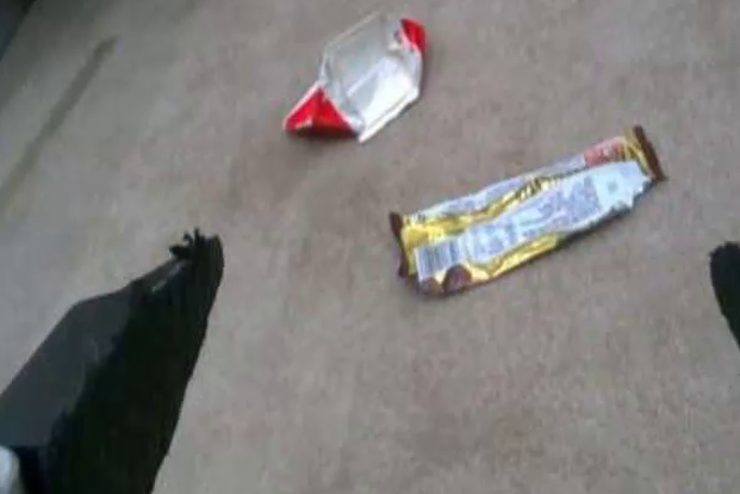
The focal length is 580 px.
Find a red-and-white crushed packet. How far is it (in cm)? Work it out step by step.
Location: (359, 80)
Opposite edges: (322, 60), (408, 108)
Size in the image = sqrt((408 - 322)^2 + (108 - 60)^2) = 98 px
Actual size ≈ 8.9 cm
Depth = focal length * actual size / size in the image = 580 * 8.9 / 98 = 52.7 cm
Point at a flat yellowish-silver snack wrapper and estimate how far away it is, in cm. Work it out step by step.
Location: (526, 212)
Opposite edges: (399, 262), (661, 169)
Size in the image = sqrt((661 - 399)^2 + (262 - 169)^2) = 278 px
Actual size ≈ 20.2 cm
Depth = focal length * actual size / size in the image = 580 * 20.2 / 278 = 42.1 cm
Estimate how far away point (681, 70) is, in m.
0.485
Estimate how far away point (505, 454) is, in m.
0.348
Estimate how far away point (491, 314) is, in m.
0.407
